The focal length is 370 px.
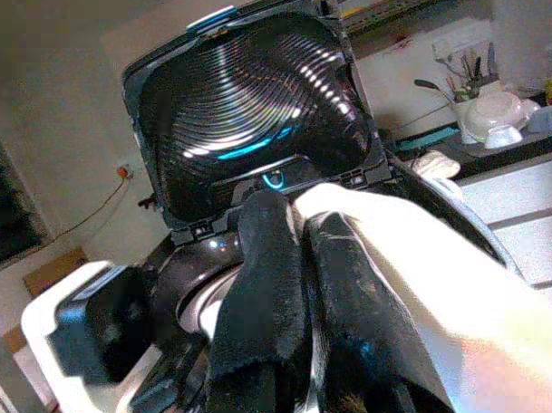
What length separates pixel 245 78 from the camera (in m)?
0.710

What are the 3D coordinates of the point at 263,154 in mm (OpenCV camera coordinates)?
(-26, -105, 737)

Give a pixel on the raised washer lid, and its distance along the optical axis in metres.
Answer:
[254, 99], 0.714 metres

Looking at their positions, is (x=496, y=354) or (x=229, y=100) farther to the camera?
(x=229, y=100)

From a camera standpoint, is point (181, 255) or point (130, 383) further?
point (181, 255)

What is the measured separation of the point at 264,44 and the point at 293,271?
2.327 feet

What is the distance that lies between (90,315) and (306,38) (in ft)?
2.212

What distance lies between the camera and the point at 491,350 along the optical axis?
3.17 inches

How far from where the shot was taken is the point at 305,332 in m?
0.060

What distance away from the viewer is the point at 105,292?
154mm

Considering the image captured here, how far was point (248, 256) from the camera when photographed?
73 mm

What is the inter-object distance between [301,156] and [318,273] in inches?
26.73

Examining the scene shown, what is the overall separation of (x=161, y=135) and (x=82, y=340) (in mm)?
674

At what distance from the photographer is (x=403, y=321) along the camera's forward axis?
0.198ft

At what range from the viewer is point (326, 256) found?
7.0 centimetres

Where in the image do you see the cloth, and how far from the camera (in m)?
(417,261), 0.091 m

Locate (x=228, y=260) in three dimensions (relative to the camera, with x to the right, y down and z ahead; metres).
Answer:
(-0.098, 0.113, 0.766)

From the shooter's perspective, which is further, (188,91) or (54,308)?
(188,91)

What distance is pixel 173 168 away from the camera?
0.764m
